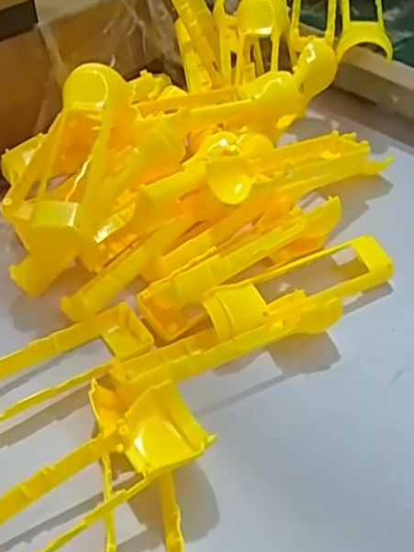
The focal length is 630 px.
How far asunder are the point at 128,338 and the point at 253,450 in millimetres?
123

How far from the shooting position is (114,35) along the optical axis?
0.612 metres

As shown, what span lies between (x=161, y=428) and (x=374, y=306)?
0.684 ft

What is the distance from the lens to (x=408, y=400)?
442mm

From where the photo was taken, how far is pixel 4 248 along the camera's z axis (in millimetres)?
515

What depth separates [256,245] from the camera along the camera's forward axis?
463 millimetres

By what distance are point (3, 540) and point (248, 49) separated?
495 millimetres

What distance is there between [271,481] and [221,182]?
22.5 centimetres

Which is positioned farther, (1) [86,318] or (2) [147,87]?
(2) [147,87]

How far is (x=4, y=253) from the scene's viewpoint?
51.6 cm

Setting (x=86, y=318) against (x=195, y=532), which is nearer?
(x=195, y=532)

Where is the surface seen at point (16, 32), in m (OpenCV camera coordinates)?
(-0.160, -0.205, 0.527)

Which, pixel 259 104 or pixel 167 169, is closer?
pixel 167 169

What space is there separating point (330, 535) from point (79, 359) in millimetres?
204

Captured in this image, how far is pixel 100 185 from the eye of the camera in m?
0.457

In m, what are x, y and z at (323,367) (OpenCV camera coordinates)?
(0.083, 0.066, 0.454)

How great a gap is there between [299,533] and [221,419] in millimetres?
85

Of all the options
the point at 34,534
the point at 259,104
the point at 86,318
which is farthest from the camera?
the point at 259,104

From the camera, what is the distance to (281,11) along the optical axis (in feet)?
2.098

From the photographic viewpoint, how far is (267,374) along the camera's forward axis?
447mm

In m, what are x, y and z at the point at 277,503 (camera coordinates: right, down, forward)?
(0.043, 0.138, 0.385)

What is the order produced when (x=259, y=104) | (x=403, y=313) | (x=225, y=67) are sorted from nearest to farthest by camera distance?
1. (x=403, y=313)
2. (x=259, y=104)
3. (x=225, y=67)

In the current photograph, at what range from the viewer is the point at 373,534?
0.378 m
